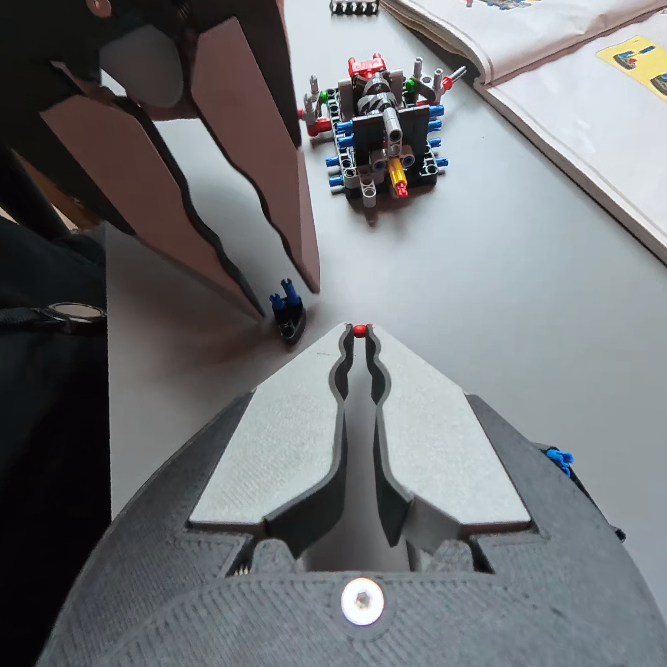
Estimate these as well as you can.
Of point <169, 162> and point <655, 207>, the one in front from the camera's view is point <169, 162>.
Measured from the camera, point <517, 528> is 5.9 centimetres away.
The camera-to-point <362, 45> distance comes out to 28.3 centimetres.
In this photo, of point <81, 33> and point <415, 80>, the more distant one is point <415, 80>.
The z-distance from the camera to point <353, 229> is 20.8 centimetres.
